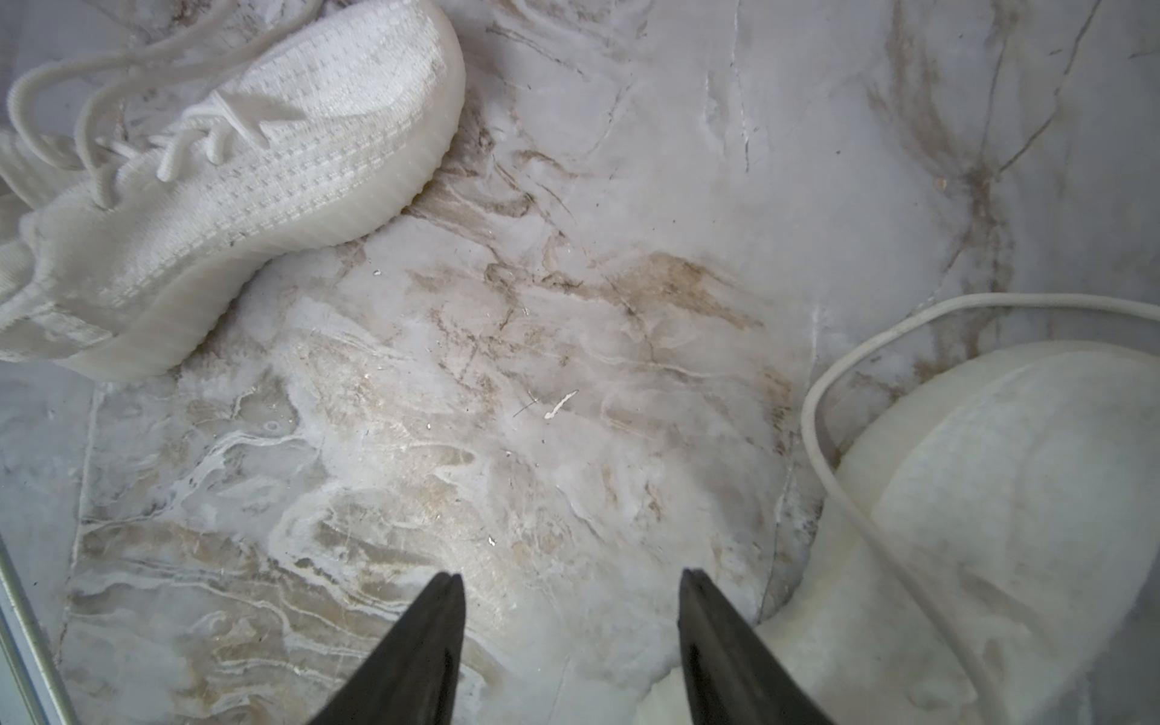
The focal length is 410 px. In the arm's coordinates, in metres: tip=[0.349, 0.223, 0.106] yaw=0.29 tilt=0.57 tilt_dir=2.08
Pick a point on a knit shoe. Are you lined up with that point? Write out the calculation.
Knit shoe: pixel (284, 167)
Going straight down, the gripper lands at: (600, 500)
Gap right in the image: about -0.131 m
Gap up in the image: about 0.131 m
Image right, in the arm's axes = (cos(yaw), sin(yaw)) = (cos(0.29), sin(0.29)) = (0.958, 0.286)
Image up, in the arm's axes = (-sin(yaw), cos(yaw)) = (-0.286, 0.958)
Move = gap right * image right + gap up * image up = -0.131 * (0.958, 0.286) + 0.131 * (-0.286, 0.958) = (-0.163, 0.088) m
Goal = tip + move = (0.349, 0.223) + (-0.163, 0.088) = (0.186, 0.311) m
Length of the move = sqrt((-0.163)^2 + 0.088^2) = 0.185 m
Lined up (within 0.02 m)? 0.185 >= 0.02, so no
